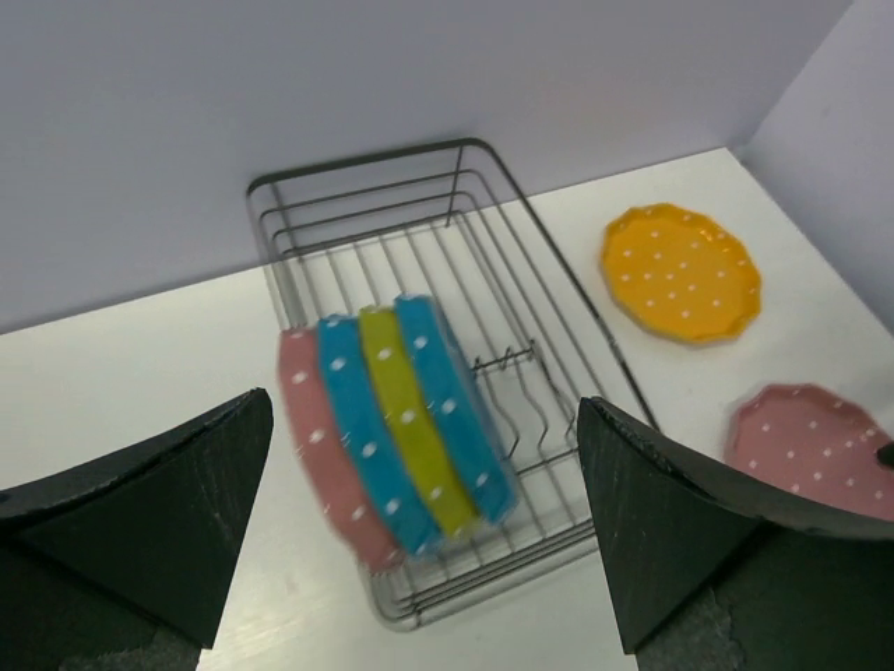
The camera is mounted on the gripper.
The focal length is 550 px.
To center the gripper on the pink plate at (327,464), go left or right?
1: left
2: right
1: left
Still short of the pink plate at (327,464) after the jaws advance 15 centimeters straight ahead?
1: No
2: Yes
1: No
